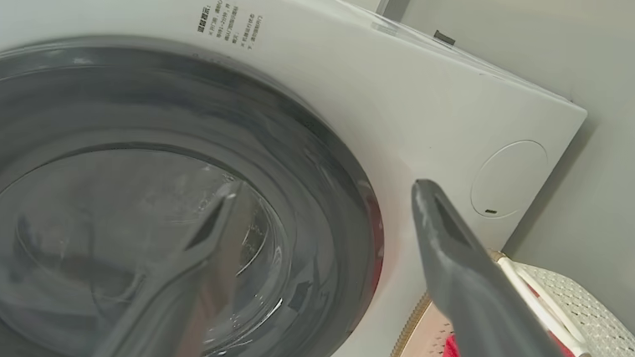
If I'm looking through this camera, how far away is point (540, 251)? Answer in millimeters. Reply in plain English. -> From the viewpoint of this photo, point (540, 251) is 542 mm away.
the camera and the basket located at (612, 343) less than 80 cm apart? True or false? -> True
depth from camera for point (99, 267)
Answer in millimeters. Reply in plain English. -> Point (99, 267) appears at a camera distance of 466 mm.
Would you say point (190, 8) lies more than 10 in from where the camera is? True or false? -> True
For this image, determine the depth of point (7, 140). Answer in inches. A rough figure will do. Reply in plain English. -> The range from the camera to point (7, 140) is 13 in.
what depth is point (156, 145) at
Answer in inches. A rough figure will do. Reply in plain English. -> Along the camera's viewing axis, point (156, 145) is 15 in out.
